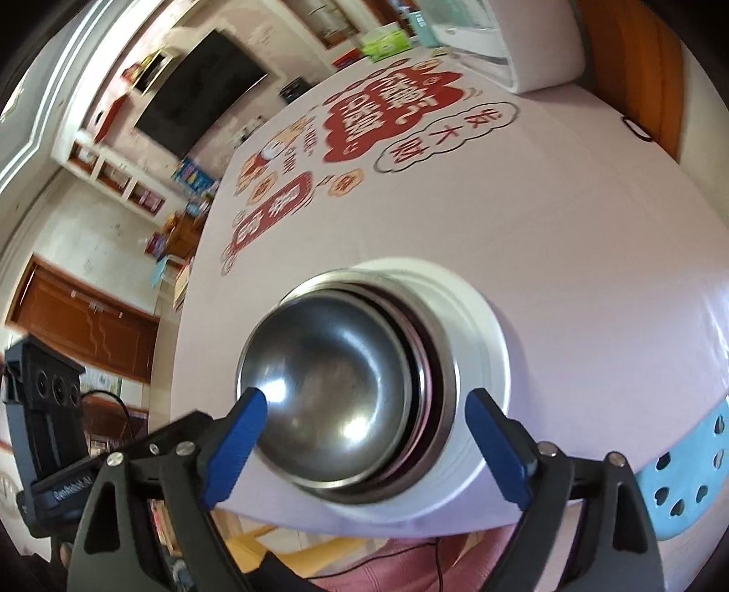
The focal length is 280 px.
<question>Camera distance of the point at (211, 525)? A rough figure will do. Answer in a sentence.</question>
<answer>That's 0.04 meters.</answer>
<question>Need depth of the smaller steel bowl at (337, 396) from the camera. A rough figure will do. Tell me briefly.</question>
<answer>About 0.14 meters from the camera.</answer>
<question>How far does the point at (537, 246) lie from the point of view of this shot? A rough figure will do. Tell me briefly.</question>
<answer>0.20 meters or so.</answer>
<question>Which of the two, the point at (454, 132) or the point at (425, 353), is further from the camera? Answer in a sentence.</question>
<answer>The point at (454, 132) is more distant.</answer>
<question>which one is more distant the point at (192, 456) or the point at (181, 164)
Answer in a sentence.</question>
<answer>My answer is the point at (181, 164).</answer>
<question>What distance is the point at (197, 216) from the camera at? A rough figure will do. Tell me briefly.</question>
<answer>Estimated at 2.11 meters.</answer>
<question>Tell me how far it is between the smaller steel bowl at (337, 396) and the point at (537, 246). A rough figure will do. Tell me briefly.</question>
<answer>Around 0.19 meters.</answer>
